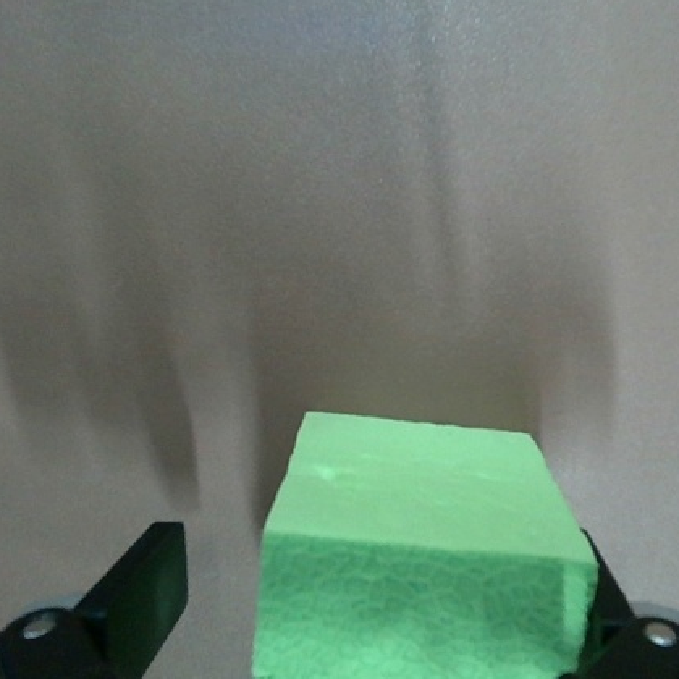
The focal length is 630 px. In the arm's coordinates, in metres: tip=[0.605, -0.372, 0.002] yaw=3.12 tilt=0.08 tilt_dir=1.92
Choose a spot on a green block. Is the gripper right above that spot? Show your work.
Green block: at (414, 566)
Going straight down, the gripper lands at: (372, 544)
Error right in the picture ≈ 0.009 m
Error up in the picture ≈ 0.027 m, ignoring height (the point only appears below the landing spot because of the viewpoint)
Picture right, in the arm's axes = (cos(yaw), sin(yaw)) = (cos(3.12), sin(3.12)) = (-1.000, 0.022)
Picture up, in the arm's axes = (-sin(yaw), cos(yaw)) = (-0.022, -1.000)
Move = error right × picture right + error up × picture up = 0.009 × (-1.000, 0.022) + 0.027 × (-0.022, -1.000) = (-0.010, -0.027) m
Goal = tip + move = (0.605, -0.372) + (-0.010, -0.027) = (0.595, -0.399) m
Length of the move = √((-0.010)² + (-0.027)²) = 0.029 m
Lined up (within 0.02 m)? 0.029 ≥ 0.02, so no
